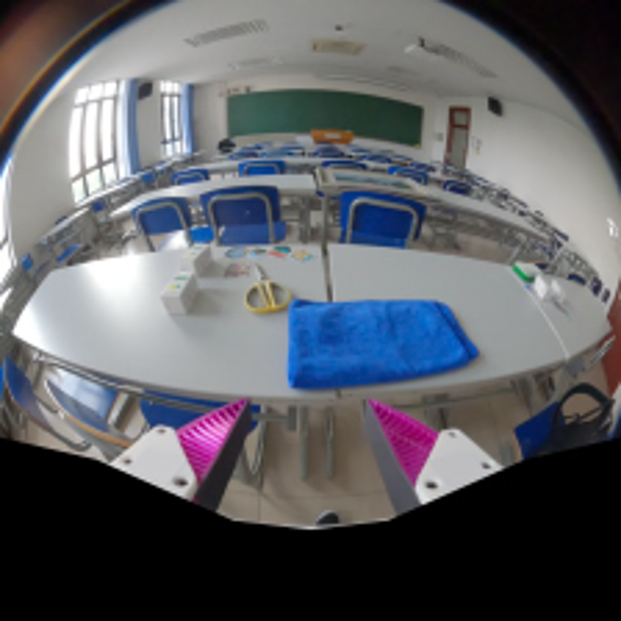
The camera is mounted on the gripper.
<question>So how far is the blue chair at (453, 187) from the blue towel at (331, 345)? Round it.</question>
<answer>227 cm</answer>
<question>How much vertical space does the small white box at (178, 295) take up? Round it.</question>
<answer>4 cm</answer>
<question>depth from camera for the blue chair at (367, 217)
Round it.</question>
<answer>98 cm</answer>
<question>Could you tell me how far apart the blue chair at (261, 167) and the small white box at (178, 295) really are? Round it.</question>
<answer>176 cm</answer>
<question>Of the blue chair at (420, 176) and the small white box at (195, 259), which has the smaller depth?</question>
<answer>the small white box</answer>
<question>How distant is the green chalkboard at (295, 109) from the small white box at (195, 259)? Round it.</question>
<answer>695 cm</answer>
